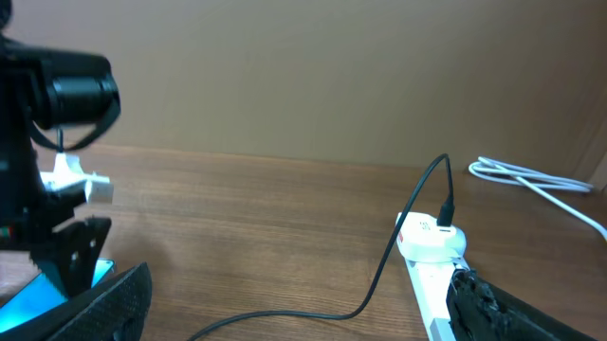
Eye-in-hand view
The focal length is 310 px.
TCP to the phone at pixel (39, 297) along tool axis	14.1 centimeters
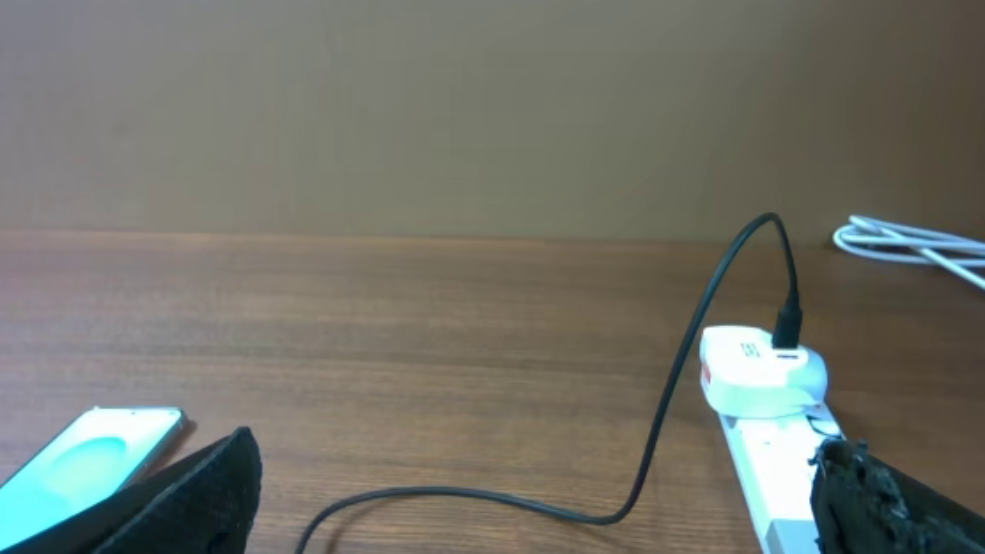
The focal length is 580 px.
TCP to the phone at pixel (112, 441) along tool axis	19.2 centimeters
